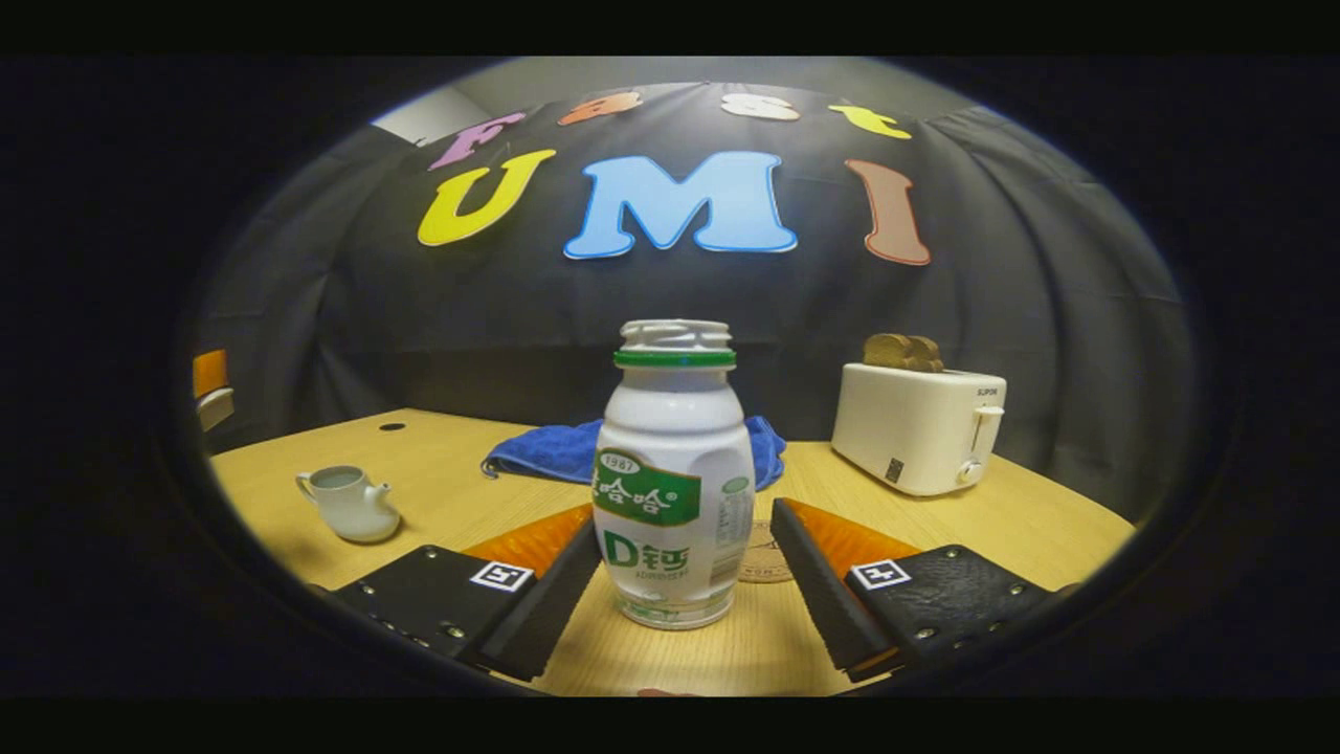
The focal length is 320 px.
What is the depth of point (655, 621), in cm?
12.7
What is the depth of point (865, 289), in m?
0.393
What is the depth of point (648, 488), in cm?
9.7
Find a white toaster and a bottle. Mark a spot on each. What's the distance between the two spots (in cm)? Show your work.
White toaster: pixel (918, 417), depth ≈ 25.5 cm
Bottle: pixel (672, 480), depth ≈ 9.6 cm
Offset in the image plane ≈ 26.4 cm
Depth offset = 25.5 - 9.6 = 15.9 cm
Straight-line distance = √(offset in the image plane² + depth offset²) = √(26.4² + 15.9²) = 30.8 cm
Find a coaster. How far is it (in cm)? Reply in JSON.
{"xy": [765, 569], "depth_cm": 18.9}
